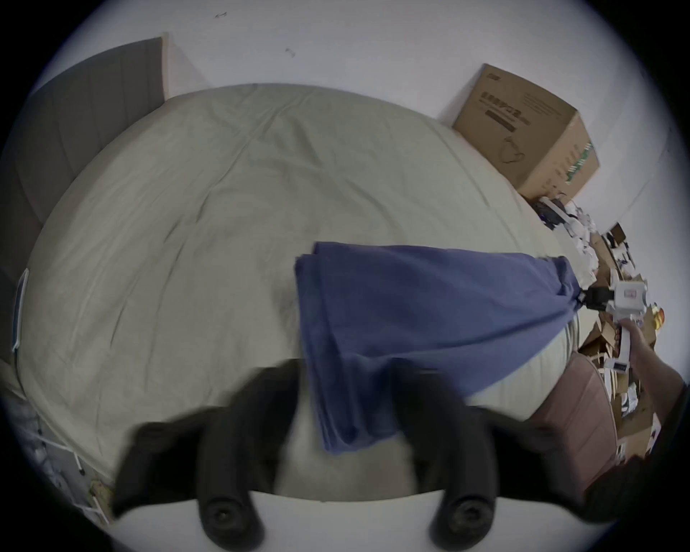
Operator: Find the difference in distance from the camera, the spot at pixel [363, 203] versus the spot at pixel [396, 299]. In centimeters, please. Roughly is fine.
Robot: 7 centimetres.
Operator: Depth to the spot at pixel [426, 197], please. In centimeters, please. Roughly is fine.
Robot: 29 centimetres.
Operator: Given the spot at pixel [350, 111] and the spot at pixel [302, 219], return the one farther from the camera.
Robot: The spot at pixel [350, 111].
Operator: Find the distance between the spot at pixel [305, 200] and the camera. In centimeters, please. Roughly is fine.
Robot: 22 centimetres.
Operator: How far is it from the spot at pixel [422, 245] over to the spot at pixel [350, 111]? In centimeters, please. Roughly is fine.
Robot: 50 centimetres.
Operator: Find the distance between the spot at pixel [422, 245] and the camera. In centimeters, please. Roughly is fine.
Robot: 22 centimetres.
